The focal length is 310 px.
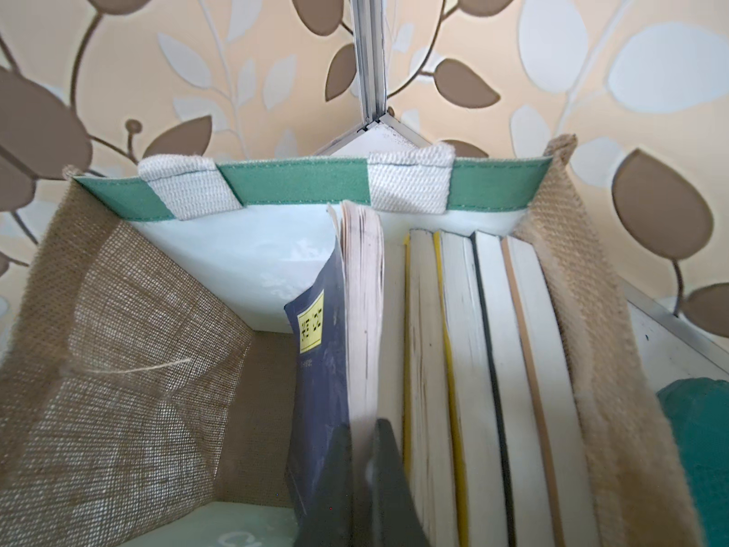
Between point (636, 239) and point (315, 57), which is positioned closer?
point (636, 239)

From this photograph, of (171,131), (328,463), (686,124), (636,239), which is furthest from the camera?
(171,131)

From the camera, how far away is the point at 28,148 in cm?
32.6

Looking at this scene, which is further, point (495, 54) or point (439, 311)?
point (495, 54)

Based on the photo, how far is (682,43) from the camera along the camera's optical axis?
0.234 metres

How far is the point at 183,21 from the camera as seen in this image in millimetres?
344

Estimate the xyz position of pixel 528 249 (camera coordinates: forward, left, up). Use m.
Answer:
(0.149, -0.078, 0.011)

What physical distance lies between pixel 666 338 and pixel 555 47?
0.970 ft

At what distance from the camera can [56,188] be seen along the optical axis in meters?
0.363

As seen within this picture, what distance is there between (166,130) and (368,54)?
1.056ft

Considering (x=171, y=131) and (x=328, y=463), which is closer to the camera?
(x=328, y=463)

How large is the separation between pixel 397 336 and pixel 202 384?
0.214 m

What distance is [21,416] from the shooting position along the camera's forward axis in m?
0.134

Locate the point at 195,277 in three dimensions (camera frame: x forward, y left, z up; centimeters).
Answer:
(23.6, 13.3, -0.3)

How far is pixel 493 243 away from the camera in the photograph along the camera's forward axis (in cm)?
15.4

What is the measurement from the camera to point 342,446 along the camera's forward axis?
0.269ft

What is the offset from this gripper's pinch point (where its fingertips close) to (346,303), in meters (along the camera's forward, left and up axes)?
(0.004, 0.003, 0.040)

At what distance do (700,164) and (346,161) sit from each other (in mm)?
318

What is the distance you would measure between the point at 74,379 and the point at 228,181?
127 millimetres

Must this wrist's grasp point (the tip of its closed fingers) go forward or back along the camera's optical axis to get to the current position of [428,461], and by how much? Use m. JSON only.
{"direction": "forward", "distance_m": 0.021}

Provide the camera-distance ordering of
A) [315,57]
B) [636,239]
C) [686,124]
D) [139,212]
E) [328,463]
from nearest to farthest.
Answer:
[328,463]
[139,212]
[686,124]
[636,239]
[315,57]

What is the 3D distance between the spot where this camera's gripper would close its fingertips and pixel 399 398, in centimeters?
3.7

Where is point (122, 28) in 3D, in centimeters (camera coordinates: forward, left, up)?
(31.5, 26.1, 24.6)

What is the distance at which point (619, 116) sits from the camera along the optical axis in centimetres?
29.0

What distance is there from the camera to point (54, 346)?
5.67 inches

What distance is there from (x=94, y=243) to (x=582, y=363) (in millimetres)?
241

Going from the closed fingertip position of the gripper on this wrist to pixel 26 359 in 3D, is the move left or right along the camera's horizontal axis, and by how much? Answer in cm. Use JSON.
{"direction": "left", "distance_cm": 14.9}
